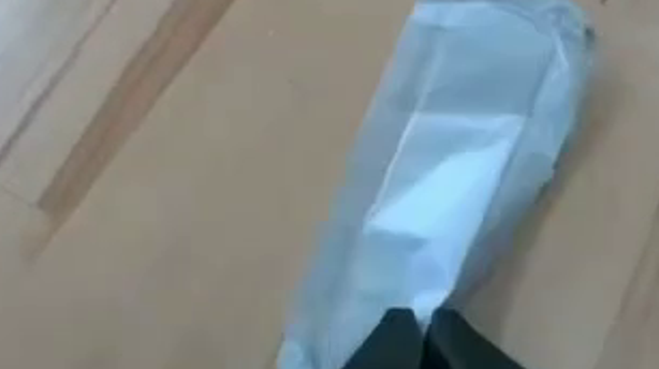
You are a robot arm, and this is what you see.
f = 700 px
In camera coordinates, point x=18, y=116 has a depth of 100 millimeters.
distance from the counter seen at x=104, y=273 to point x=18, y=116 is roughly 27 millimeters
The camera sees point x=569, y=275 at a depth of 84 millimeters.
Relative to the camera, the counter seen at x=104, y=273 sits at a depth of 90 millimeters.
